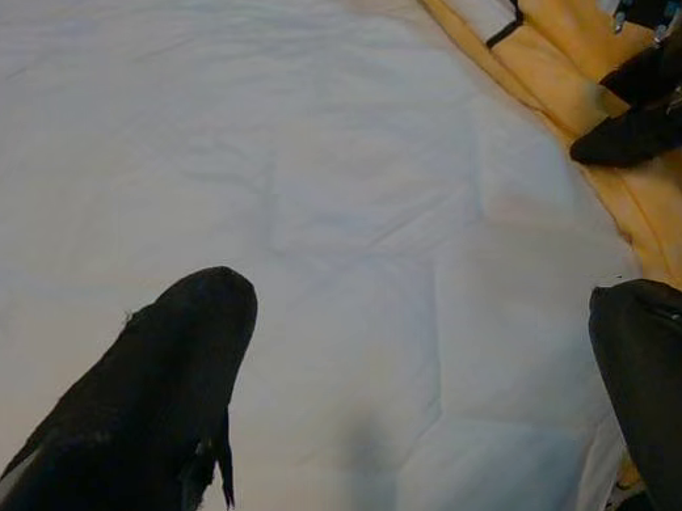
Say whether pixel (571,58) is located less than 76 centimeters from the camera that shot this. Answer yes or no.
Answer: yes
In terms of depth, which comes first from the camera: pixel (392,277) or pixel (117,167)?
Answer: pixel (392,277)
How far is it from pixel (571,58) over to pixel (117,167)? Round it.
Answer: 31 centimeters
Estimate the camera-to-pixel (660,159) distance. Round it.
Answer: 31 centimeters
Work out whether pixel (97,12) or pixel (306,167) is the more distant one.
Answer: pixel (97,12)
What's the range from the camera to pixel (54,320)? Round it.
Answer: 32 centimeters
